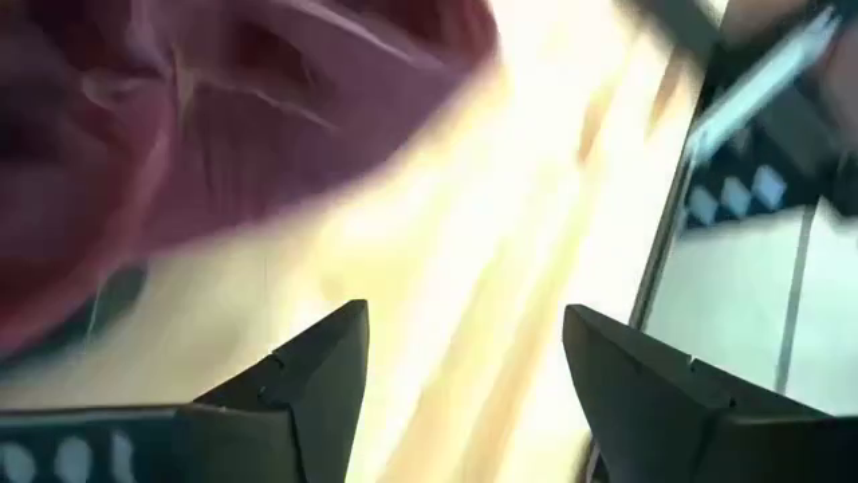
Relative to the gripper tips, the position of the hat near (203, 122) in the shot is higher.
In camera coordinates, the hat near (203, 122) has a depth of 23.2 cm.
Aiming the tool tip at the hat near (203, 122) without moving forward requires 13.4 cm left and 3.8 cm up.
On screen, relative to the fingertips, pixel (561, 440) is lower.
